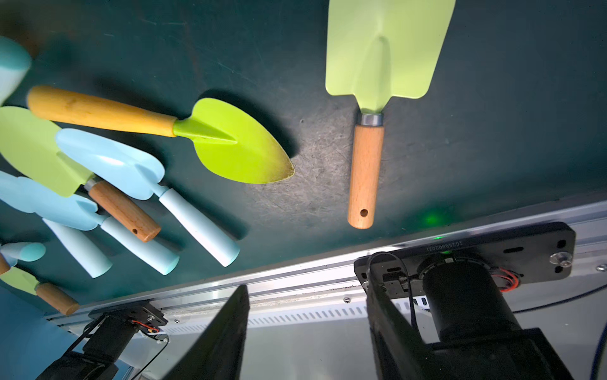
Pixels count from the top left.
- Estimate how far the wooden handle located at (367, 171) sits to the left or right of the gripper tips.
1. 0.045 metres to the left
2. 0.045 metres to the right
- 2
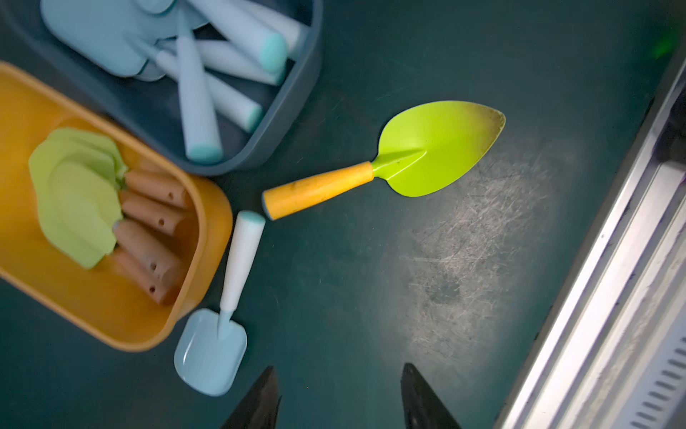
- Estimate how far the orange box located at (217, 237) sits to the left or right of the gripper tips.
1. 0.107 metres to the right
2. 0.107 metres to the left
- 2
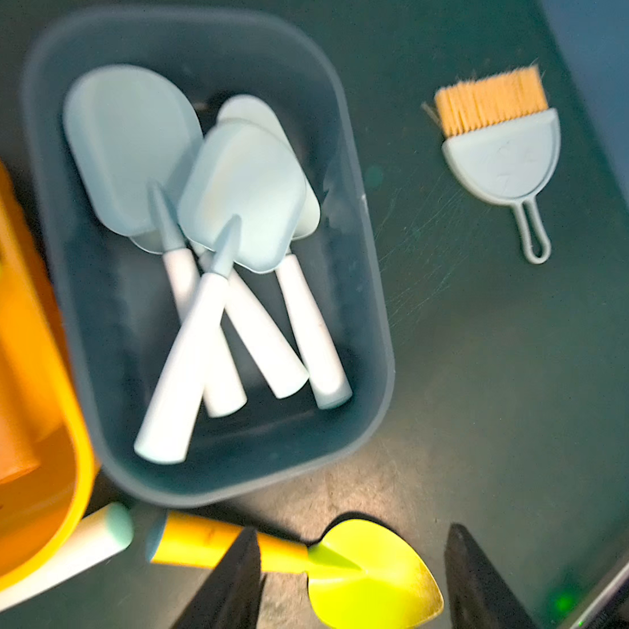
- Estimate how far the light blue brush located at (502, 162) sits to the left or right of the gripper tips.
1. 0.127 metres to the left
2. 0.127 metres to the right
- 2
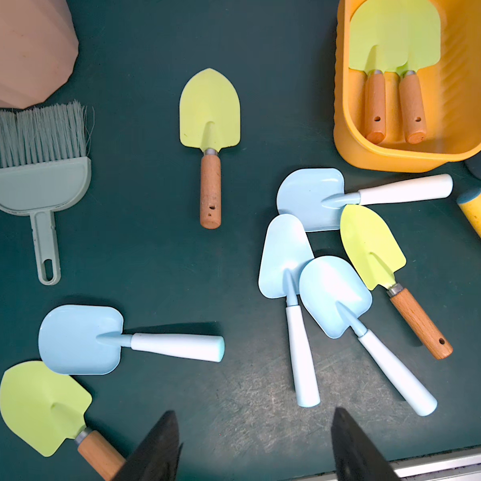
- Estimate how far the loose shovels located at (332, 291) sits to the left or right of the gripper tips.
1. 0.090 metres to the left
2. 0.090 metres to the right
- 2
